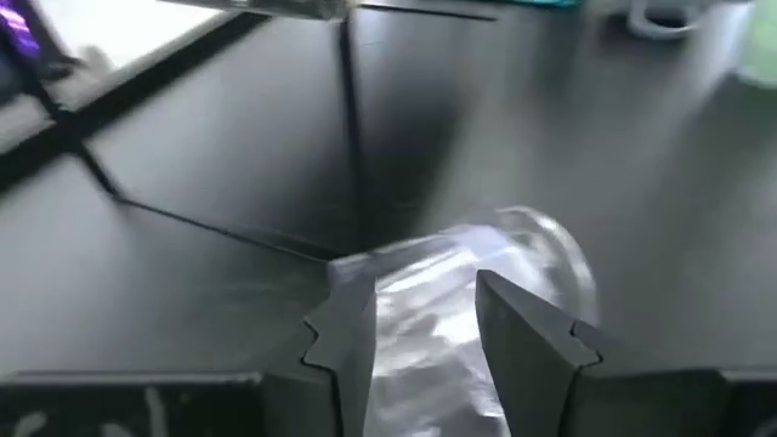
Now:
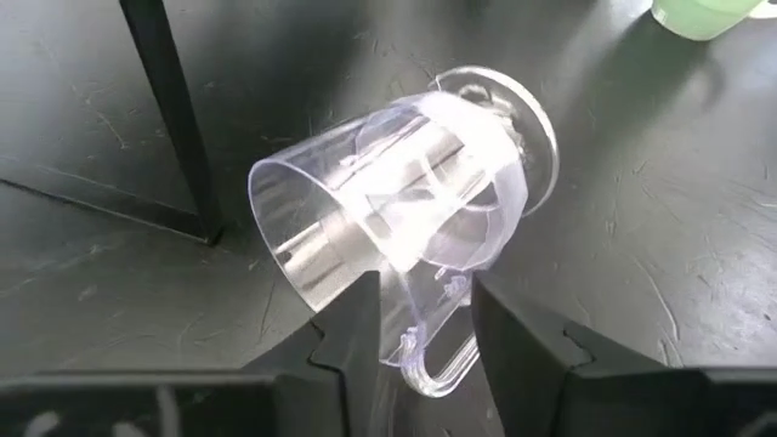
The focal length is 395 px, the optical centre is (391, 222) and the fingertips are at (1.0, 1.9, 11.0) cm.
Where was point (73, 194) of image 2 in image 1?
[280, 244]
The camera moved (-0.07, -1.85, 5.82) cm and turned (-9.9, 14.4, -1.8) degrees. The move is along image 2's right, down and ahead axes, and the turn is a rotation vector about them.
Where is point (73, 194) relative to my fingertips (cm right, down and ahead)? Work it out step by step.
Same point in image 1: (280, 244)
Lens distortion: small
Without the rotation = (280, 244) rotated by (9.9, -14.4, 1.8) degrees = (161, 168)
Disparity in x = 161 - 73 = 88 px
Pixels from centre = 161 - 391 = -230 px
Depth = (focal length * move right - pixels from centre * move ahead) / disparity = (395 * (-0.07) - (-230) * 5.82) / 88 = (-27.65 - (-1338.6)) / 88 = 1310.95 / 88 = 14.9 cm
Right of the camera ≈ -12.2 cm
Down from the camera ≈ -1.1 cm
Offset = (right, down, depth) - fingertips = (-12.2, -1.1, 14.9) - (1.0, 1.9, 11.0) = (-13.2, -3.0, 3.9) cm
If I closed now, would that point be between the fingertips? no
